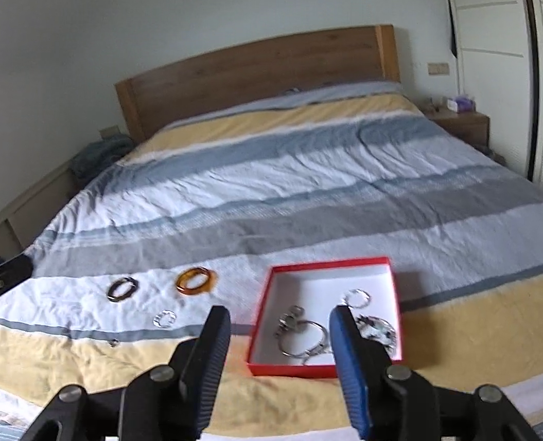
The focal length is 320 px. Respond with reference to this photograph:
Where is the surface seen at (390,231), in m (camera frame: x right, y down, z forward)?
(0.239, 0.021, 0.607)

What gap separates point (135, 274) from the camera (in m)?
0.67

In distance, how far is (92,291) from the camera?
64.2cm

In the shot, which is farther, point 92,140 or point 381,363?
point 92,140

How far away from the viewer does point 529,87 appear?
1087 millimetres

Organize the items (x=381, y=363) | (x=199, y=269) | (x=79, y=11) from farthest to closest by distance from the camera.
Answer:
(x=79, y=11)
(x=199, y=269)
(x=381, y=363)

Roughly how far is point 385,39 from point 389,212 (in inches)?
60.69

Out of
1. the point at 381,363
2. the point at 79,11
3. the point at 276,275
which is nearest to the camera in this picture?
the point at 381,363

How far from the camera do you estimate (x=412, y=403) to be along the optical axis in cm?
6.5

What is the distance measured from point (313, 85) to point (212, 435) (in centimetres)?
190.0

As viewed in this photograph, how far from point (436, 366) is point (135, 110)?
2183 millimetres

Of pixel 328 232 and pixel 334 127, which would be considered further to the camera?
pixel 334 127

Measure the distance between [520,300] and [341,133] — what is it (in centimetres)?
102.0

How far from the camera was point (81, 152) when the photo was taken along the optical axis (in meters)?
1.96

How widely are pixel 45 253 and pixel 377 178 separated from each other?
3.523 ft

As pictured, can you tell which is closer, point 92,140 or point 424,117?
point 424,117

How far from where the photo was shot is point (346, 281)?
51.9 centimetres

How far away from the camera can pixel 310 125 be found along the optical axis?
145.3 centimetres

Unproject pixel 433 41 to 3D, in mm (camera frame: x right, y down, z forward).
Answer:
(1078, -1222, 1677)

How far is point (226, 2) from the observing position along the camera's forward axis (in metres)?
1.64

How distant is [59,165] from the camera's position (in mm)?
1802

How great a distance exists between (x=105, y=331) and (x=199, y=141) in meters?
1.21

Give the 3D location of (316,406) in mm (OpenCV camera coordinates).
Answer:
(54, 227, 336)
